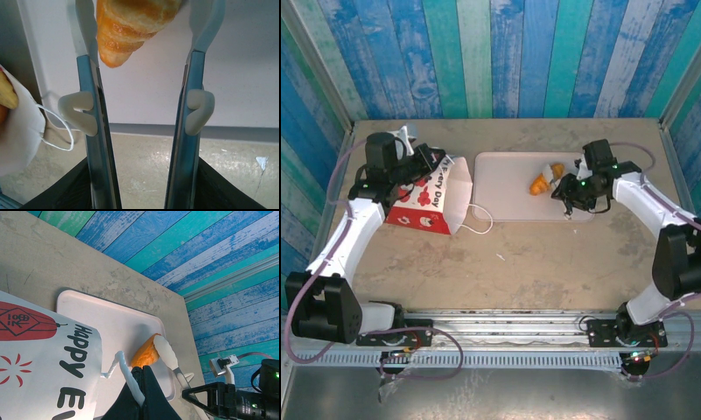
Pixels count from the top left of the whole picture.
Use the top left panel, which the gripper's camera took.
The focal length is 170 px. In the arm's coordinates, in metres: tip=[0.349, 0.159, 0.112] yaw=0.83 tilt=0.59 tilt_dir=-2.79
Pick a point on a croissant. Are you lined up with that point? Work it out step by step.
Croissant: at (131, 26)
Spot straight below the gripper: (142, 161)
Error right in the picture: about -0.032 m
Error up in the picture: about 0.081 m
Picture right, in the arm's axes = (cos(yaw), sin(yaw)) = (cos(0.83), sin(0.83)) = (0.675, 0.738)
Picture up, in the arm's axes = (-sin(yaw), cos(yaw)) = (-0.738, 0.675)
Move = error right * picture right + error up * picture up = -0.032 * (0.675, 0.738) + 0.081 * (-0.738, 0.675) = (-0.081, 0.031) m
Target = tip + move = (0.349, 0.159) + (-0.081, 0.031) = (0.268, 0.190) m
Length of the move = sqrt((-0.081)^2 + 0.031^2) = 0.087 m
Lined up (within 0.02 m)? 0.087 >= 0.02, so no
